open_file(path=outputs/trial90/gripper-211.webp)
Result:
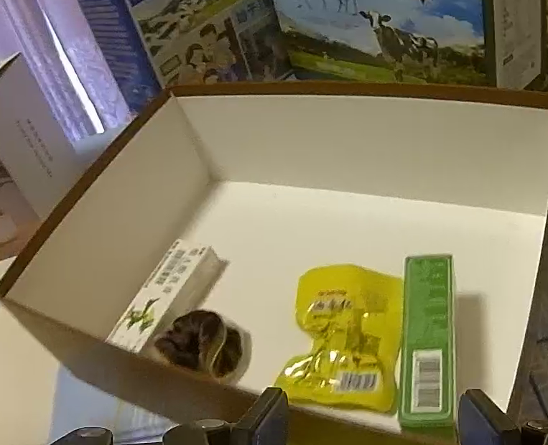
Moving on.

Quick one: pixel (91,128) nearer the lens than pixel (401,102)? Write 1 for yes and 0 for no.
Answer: 0
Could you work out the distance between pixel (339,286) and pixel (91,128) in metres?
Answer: 1.40m.
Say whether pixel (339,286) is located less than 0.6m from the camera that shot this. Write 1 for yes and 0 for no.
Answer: 1
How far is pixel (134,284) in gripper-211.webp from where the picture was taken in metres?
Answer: 0.47m.
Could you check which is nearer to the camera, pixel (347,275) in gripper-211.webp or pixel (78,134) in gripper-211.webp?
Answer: Pixel (347,275) in gripper-211.webp.
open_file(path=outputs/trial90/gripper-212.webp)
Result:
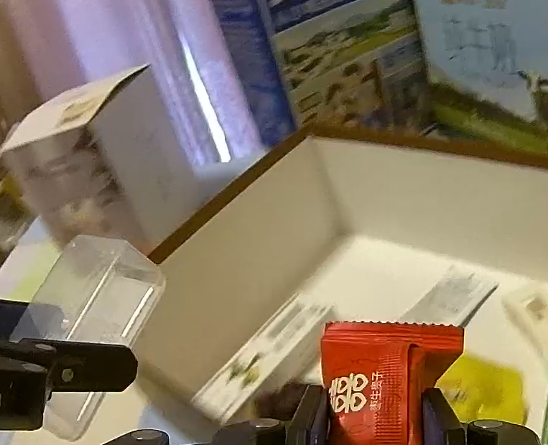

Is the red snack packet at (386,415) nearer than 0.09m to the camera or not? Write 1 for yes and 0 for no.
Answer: 0
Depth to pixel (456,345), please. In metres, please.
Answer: 0.14m.
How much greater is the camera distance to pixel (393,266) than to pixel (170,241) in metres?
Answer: 0.07m.
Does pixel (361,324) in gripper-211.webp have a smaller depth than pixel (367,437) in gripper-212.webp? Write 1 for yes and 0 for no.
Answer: 0
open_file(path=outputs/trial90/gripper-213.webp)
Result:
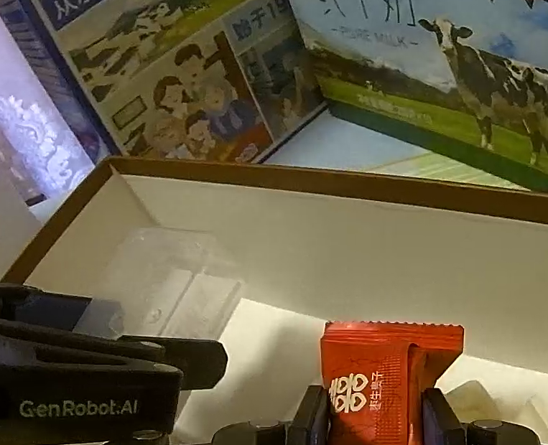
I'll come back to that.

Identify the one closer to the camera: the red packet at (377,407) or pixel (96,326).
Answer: The red packet at (377,407).
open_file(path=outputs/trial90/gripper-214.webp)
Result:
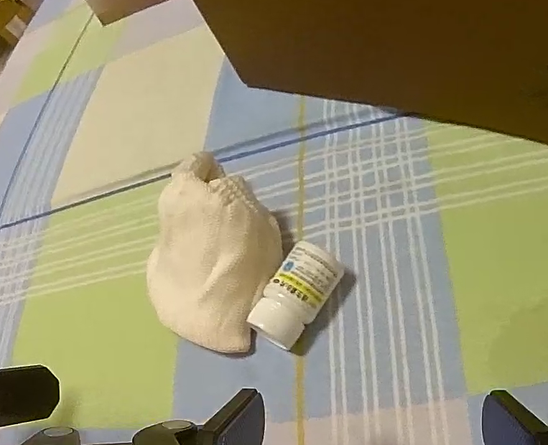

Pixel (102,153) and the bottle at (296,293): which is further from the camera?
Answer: Pixel (102,153).
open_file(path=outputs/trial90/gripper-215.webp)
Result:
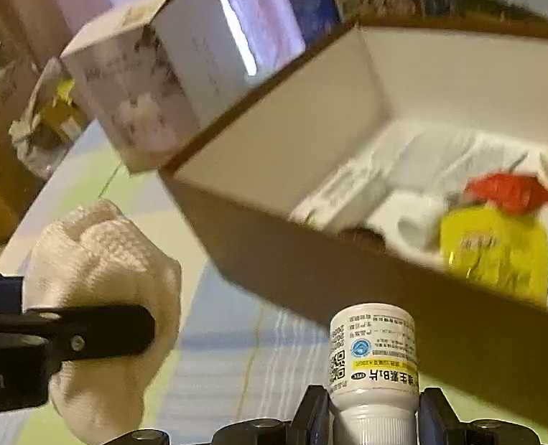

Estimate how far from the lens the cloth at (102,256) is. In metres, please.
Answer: 0.19m.
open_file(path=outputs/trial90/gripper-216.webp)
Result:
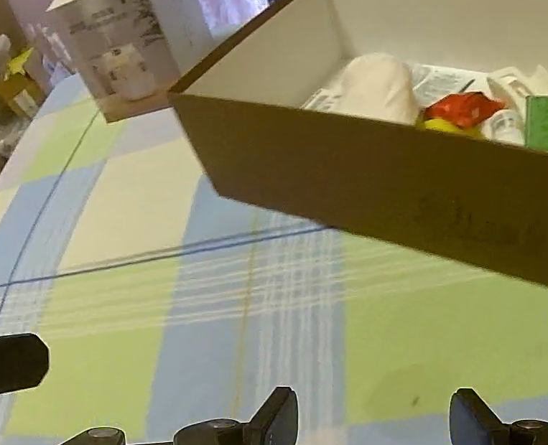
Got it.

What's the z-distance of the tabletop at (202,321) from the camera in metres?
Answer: 0.40m.
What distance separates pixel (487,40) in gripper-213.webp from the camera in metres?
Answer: 0.26m.
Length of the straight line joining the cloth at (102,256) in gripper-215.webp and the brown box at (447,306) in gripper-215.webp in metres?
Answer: 0.15m.
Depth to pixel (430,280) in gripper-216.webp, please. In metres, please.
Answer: 0.36m.
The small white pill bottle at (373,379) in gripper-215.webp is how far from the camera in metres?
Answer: 0.13m.
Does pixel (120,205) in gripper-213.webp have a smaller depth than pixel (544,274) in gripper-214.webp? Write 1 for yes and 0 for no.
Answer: 0
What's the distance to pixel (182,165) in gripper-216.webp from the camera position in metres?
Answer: 0.56m.
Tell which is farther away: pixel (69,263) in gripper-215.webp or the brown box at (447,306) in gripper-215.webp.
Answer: The brown box at (447,306) in gripper-215.webp.
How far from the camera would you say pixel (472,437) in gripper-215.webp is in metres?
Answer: 0.09m.
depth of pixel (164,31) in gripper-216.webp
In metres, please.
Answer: 0.58m.
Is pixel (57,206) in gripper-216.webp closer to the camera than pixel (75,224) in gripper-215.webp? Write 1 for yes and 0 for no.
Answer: 0
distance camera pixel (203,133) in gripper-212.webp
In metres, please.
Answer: 1.64m.
